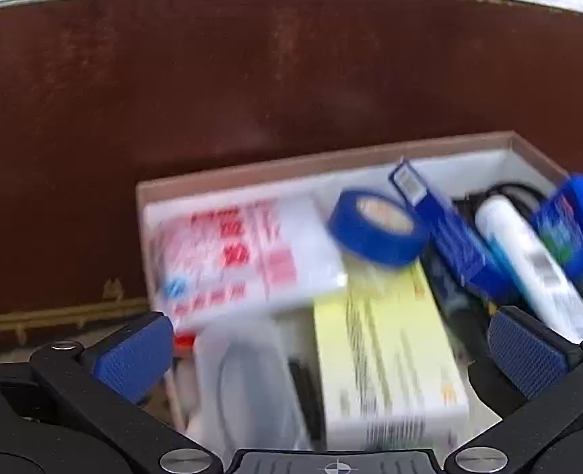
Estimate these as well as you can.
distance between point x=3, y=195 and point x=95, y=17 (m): 0.131
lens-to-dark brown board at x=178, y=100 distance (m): 0.296
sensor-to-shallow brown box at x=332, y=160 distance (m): 0.341
